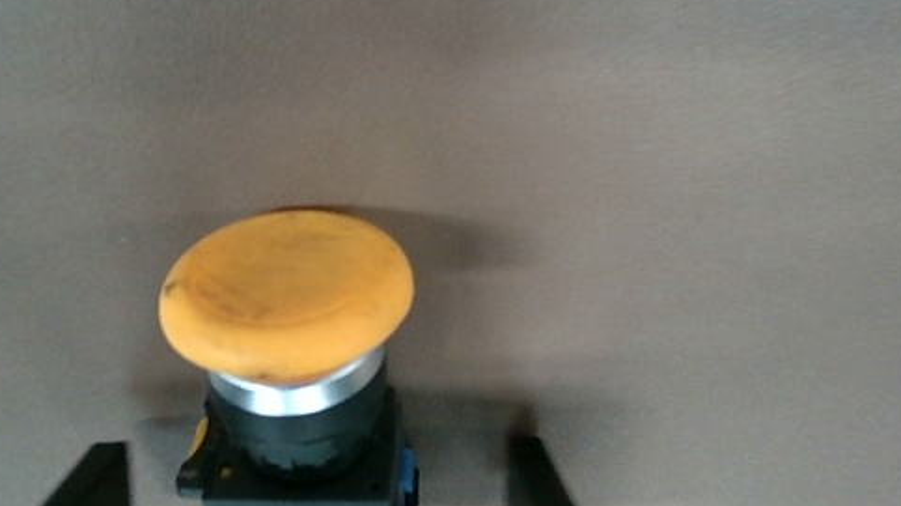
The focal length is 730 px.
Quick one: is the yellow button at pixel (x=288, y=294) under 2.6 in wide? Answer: Yep.
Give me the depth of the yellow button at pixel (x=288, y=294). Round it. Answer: 11 cm.
